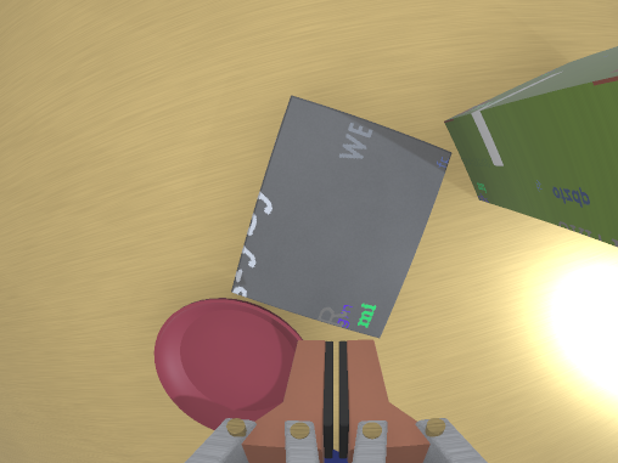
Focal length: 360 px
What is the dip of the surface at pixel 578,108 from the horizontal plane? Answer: 90°
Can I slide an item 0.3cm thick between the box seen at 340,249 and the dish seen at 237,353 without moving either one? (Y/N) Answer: Y
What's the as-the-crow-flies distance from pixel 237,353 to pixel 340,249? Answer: 7.7cm
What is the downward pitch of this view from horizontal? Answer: 78°
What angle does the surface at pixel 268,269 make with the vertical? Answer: 90°
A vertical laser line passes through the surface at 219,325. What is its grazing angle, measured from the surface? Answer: 90°
